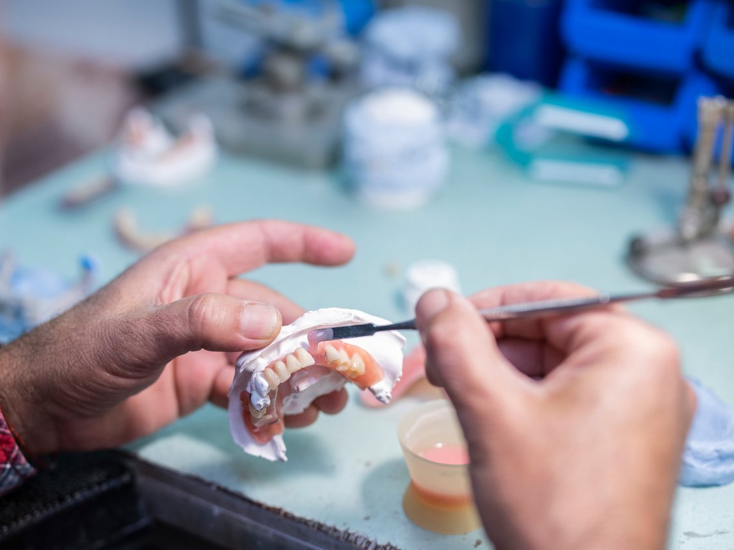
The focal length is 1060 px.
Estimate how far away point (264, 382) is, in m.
0.44
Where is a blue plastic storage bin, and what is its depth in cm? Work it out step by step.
Location: (638, 100)
Endpoints: (564, 67), (685, 122)
Size in pixels = √((685 − 564)² + (122 − 67)²) = 133 px
True size ≈ 9.5 cm
Depth = focal length × true size / size in pixels = 1060 × 9.5 / 133 = 75.7 cm
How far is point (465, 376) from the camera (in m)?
0.37
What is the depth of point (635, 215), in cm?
68.3
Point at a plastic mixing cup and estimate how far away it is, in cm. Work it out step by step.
Location: (436, 469)
Endpoints: (425, 403), (449, 533)
Size in pixels = √((449 − 425)² + (533 − 403)²) = 132 px
True size ≈ 5.9 cm
Depth = focal length × true size / size in pixels = 1060 × 5.9 / 132 = 47.4 cm
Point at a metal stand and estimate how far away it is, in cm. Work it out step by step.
Location: (698, 211)
Endpoints: (674, 285), (728, 99)
Size in pixels = √((728 − 674)² + (285 − 99)²) = 194 px
True size ≈ 11.4 cm
Depth = focal length × true size / size in pixels = 1060 × 11.4 / 194 = 62.3 cm
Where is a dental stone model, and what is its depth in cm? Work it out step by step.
Location: (307, 375)
Endpoints: (229, 420), (391, 332)
Size in pixels = √((391 − 229)² + (420 − 332)²) = 184 px
True size ≈ 8.0 cm
Depth = focal length × true size / size in pixels = 1060 × 8.0 / 184 = 46.1 cm
